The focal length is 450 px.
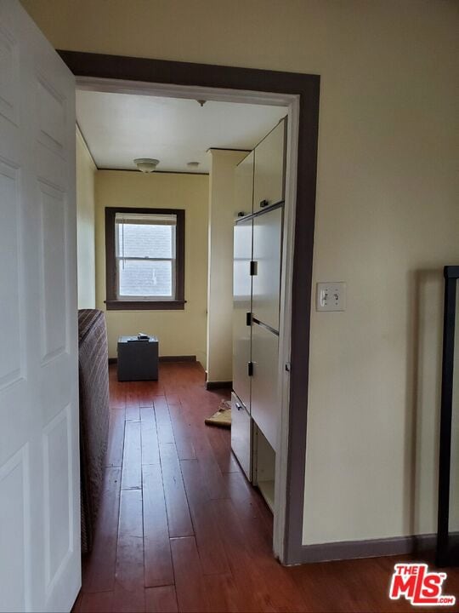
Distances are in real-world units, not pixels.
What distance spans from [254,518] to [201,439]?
3.57 ft

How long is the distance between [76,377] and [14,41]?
44.7 inches

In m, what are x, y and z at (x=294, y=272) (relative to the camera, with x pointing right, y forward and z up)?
(0.27, 1.88, 0.14)

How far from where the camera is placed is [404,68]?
73.9 inches

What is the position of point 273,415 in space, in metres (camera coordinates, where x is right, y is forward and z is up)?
(0.22, 2.21, -0.54)

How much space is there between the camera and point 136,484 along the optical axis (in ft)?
8.83

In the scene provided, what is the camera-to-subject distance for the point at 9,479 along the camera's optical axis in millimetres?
1224

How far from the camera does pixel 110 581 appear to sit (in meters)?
1.88

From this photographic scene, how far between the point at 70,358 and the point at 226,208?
3290 mm

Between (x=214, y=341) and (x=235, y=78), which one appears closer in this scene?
(x=235, y=78)

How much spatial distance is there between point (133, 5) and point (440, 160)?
1399mm

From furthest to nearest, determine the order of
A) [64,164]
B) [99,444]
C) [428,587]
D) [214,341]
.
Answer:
[214,341]
[99,444]
[428,587]
[64,164]

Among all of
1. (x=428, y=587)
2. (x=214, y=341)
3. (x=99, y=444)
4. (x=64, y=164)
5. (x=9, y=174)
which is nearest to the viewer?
(x=9, y=174)

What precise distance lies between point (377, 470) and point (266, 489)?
2.67 feet

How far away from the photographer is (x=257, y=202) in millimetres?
2584

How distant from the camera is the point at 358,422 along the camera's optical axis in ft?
6.58

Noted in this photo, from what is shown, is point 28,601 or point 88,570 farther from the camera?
point 88,570

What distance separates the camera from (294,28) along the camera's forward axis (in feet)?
5.82

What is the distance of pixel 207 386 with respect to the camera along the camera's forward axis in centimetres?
477

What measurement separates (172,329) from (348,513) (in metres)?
4.19

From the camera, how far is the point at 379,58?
1.86 meters

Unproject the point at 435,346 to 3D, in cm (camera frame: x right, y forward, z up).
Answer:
(93, 201, -18)

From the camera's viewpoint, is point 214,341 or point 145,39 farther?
point 214,341
